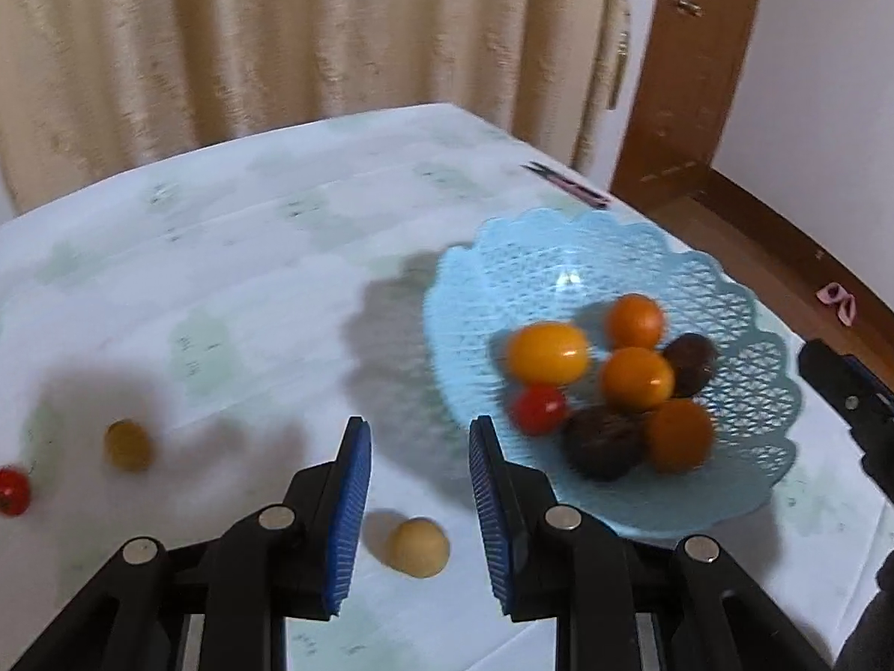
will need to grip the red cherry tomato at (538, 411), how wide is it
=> 2.8 centimetres
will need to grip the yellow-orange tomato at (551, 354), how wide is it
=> 4.5 centimetres
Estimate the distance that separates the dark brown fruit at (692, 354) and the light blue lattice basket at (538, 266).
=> 11.3 centimetres
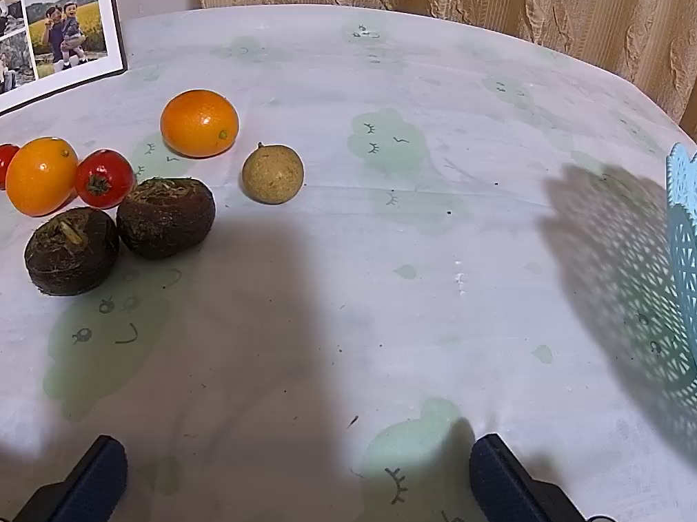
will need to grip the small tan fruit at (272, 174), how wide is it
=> 2.6 centimetres
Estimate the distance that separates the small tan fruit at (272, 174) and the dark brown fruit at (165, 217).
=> 4.9 centimetres
